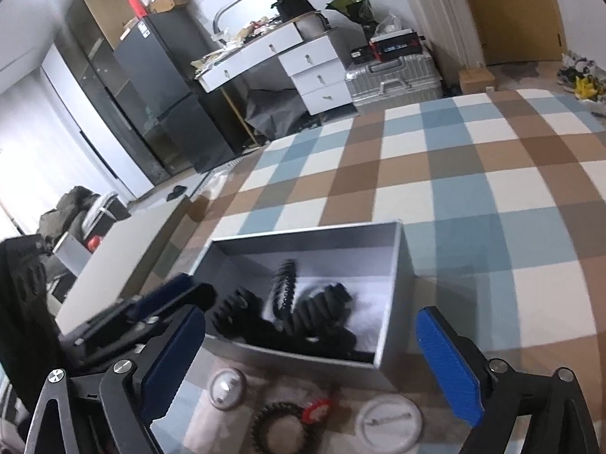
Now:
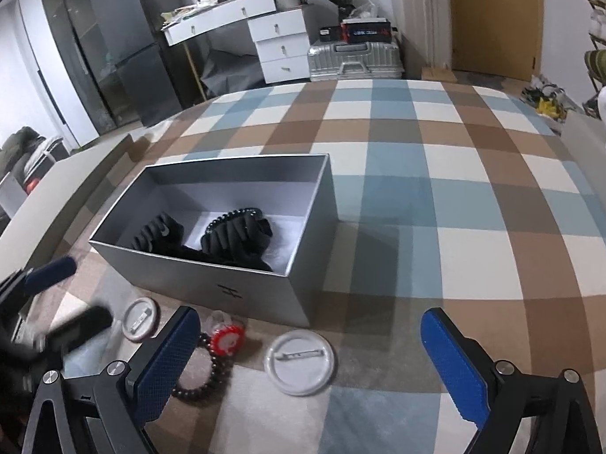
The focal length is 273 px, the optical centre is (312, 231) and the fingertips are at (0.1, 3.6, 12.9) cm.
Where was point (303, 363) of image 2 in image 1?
[392, 426]
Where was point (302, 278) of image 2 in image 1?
[390, 352]
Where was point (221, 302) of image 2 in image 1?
[309, 376]
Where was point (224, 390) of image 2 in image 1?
out of view
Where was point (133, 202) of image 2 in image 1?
[206, 274]
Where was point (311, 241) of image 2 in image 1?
[396, 317]
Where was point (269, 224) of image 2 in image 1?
[350, 296]
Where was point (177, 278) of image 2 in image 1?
[264, 358]
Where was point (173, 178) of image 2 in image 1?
[242, 250]
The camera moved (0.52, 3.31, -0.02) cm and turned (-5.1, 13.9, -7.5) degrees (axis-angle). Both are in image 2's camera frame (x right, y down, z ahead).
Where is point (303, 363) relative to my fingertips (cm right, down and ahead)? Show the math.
Match in image 1: (392, 426)
Lens distortion: too large to triangulate
Depth by eye ≈ 14.8 cm
Right of the camera ≈ -0.5 cm
Down from the camera ≈ 7.8 cm
From the fingertips = (right, down, depth) − fingertips = (-0.5, 7.8, 14.8) − (0.1, 3.6, 12.9) = (-0.6, 4.2, 1.9) cm
If I closed now, would that point be between the fingertips? no
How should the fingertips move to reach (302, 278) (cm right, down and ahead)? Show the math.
Match in image 1: (390, 352)
Lens distortion: too large to triangulate
Depth by eye ≈ 13.9 cm
Right of the camera = (x − centre x) × depth ÷ focal length = (302 − 312) × 13.9 ÷ 273 = -0.5 cm
Down from the camera = (y − centre y) × depth ÷ focal length = (278 − 231) × 13.9 ÷ 273 = 2.4 cm
From the fingertips = (right, down, depth) − fingertips = (-0.5, 2.4, 13.9) − (0.1, 3.6, 12.9) = (-0.6, -1.2, 1.0) cm
If I closed now, would that point be between the fingertips? maybe
